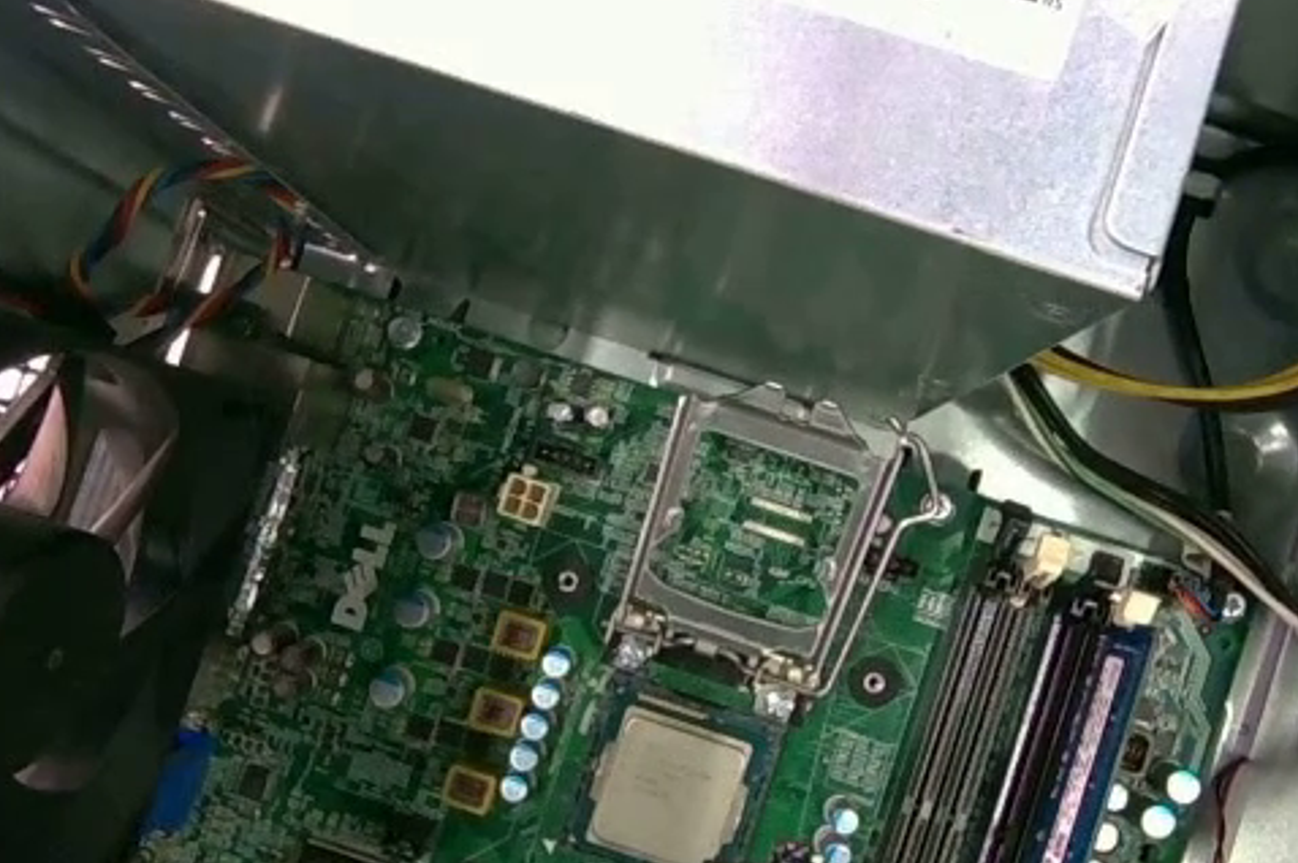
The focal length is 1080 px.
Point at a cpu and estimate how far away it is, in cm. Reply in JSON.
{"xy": [666, 791], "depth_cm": 24.6}
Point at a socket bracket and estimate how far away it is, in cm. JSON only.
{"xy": [767, 522], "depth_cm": 25.5}
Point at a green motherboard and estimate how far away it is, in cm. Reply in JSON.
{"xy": [403, 633], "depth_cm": 25.3}
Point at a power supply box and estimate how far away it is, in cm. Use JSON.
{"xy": [650, 63], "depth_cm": 11.5}
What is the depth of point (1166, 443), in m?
0.265
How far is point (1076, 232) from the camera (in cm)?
11.3
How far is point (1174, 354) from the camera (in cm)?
26.6
